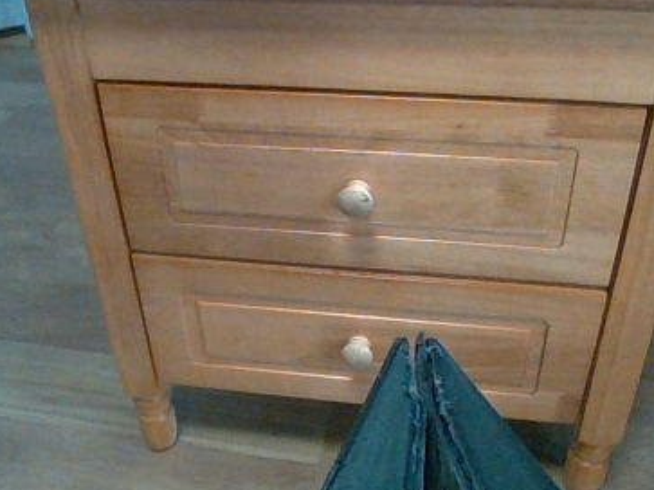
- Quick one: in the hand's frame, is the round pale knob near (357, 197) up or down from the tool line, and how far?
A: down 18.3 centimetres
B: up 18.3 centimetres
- A: down 18.3 centimetres
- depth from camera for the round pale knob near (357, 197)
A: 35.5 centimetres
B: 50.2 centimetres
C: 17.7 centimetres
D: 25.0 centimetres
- B: 50.2 centimetres
